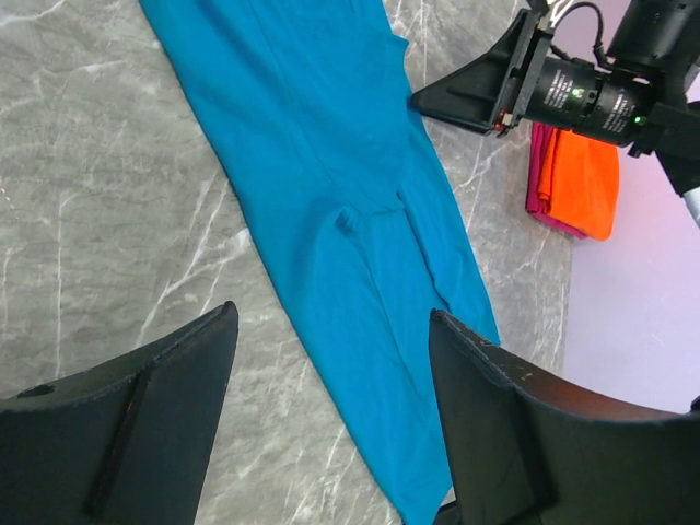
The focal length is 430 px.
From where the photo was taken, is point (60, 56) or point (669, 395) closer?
point (60, 56)

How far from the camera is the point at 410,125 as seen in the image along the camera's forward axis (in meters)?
0.430

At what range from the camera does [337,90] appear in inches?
14.07

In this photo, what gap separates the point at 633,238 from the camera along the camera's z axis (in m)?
0.768

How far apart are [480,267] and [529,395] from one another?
0.501m

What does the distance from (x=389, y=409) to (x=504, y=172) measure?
1.207 feet

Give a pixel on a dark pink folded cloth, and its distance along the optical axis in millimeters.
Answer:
[538,186], 639 millimeters

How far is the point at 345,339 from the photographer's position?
0.377 m

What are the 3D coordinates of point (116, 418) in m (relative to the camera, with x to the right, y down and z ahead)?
(-0.041, 0.027, 0.074)

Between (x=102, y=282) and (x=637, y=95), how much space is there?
0.432 metres

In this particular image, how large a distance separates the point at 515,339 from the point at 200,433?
0.603 metres

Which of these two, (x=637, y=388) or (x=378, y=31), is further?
(x=637, y=388)

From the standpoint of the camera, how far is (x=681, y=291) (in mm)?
712

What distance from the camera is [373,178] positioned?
1.288ft

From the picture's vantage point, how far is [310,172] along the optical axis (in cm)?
33.9

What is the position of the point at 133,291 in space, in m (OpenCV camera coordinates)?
(-0.127, 0.016, 0.252)

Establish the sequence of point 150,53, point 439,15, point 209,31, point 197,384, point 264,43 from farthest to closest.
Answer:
point 439,15 > point 264,43 > point 209,31 > point 150,53 > point 197,384

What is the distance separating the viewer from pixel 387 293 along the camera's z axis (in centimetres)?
41.4
